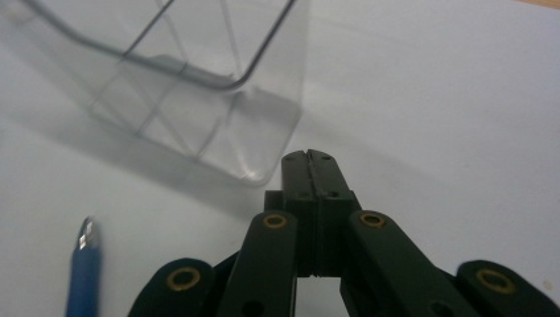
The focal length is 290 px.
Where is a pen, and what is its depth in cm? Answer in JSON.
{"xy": [86, 260], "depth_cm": 13.9}
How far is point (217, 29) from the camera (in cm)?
20.7
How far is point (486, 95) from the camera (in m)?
0.173
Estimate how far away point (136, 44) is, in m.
0.205
